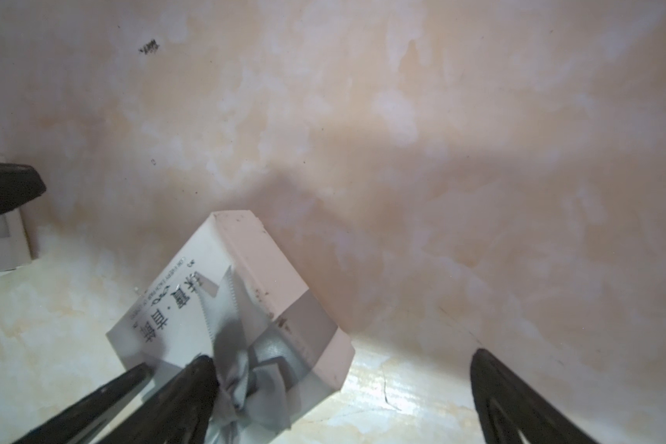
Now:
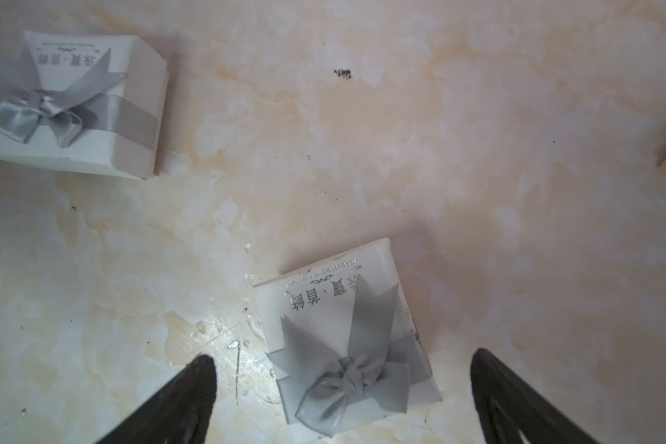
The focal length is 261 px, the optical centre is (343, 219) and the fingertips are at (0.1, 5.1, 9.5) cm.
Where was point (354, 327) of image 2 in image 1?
[211, 337]
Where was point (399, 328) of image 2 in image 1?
[259, 317]
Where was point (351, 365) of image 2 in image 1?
[221, 385]
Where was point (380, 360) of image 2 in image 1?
[245, 369]
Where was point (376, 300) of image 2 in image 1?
[219, 295]
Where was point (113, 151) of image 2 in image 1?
out of view
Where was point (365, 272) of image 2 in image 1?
[200, 266]
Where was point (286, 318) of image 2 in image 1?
[146, 355]
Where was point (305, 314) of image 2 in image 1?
[160, 342]
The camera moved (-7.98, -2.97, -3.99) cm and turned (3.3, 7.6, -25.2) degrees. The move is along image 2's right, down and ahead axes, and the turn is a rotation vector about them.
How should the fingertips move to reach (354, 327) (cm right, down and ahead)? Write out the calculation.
Match in image 1: (211, 337)
Lens distortion: small
Corrected for the turn = (211, 337) rotated by (-3.3, -7.6, 25.2) degrees = (114, 283)
Shift in x = 114 − 354 = -240 px
Pixels from centre = 114 − 343 = -229 px
Depth = (focal length × move right − pixels from centre × move ahead) / shift = (261 × (-7.98) − (-229) × (-3.99)) / (-240) = (-2082.78 − 913.71) / (-240) = -2996.49 / (-240) = 12.5 cm
Right of the camera ≈ 0.6 cm
Down from the camera ≈ 4.8 cm
Offset = (right, down, depth) − fingertips = (0.6, 4.8, 12.5) − (0.1, 5.1, 9.5) = (0.5, -0.3, 3.0) cm
Between the fingers? no
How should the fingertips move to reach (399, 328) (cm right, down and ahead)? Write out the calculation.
Match in image 1: (259, 317)
Lens distortion: small
Corrected for the turn = (259, 317) rotated by (-3.3, -7.6, 25.2) degrees = (177, 284)
Shift in x = 177 − 399 = -222 px
Pixels from centre = 177 − 343 = -166 px
Depth = (focal length × move right − pixels from centre × move ahead) / shift = (261 × (-7.98) − (-166) × (-3.99)) / (-222) = (-2082.78 − 662.34) / (-222) = -2745.12 / (-222) = 12.4 cm
Right of the camera ≈ 2.7 cm
Down from the camera ≈ 4.8 cm
Offset = (right, down, depth) − fingertips = (2.7, 4.8, 12.4) − (0.1, 5.1, 9.5) = (2.6, -0.3, 2.9) cm
Between the fingers? no
